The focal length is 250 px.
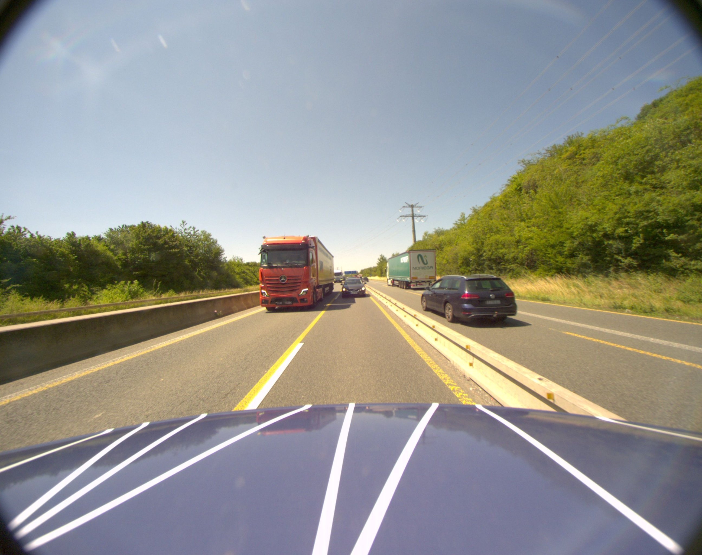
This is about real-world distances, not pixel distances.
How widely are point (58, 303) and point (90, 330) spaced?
2442 centimetres

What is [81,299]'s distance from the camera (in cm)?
2513

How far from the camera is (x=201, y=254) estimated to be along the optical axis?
50389 mm

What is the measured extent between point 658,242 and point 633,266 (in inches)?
52.2

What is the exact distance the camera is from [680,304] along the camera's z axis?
8.46 m

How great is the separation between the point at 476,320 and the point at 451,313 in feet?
4.18

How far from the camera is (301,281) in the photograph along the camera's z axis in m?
11.6

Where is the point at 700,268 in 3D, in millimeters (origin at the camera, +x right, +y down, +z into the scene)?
(12743, -413, 9024)

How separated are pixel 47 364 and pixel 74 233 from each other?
37.9 meters

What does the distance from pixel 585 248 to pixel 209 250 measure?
59.5 meters

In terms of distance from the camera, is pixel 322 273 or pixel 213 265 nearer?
pixel 322 273

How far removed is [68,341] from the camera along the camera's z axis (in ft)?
17.5

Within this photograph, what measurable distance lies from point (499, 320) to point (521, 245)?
658 inches

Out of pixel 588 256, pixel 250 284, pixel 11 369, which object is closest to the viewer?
pixel 11 369

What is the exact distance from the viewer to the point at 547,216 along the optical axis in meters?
15.6

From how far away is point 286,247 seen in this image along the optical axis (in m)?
11.8

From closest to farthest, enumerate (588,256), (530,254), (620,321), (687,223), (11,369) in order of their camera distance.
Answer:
(11,369) → (620,321) → (687,223) → (588,256) → (530,254)

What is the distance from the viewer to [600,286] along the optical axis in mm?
11859

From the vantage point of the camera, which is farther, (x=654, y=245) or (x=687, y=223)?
(x=654, y=245)

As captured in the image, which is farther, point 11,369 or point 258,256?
point 258,256

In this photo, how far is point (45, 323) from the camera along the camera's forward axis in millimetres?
17320

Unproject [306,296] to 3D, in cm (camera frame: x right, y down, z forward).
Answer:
(-218, 78, 1164)

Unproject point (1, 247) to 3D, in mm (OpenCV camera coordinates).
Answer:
(-31511, -2971, 22159)
